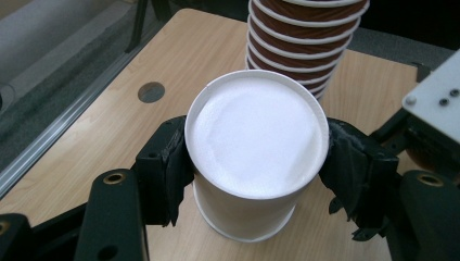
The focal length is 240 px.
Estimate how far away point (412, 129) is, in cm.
18.6
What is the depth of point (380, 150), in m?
0.073
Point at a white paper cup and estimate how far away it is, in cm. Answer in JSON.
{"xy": [257, 132], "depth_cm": 9.3}
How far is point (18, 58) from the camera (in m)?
1.443
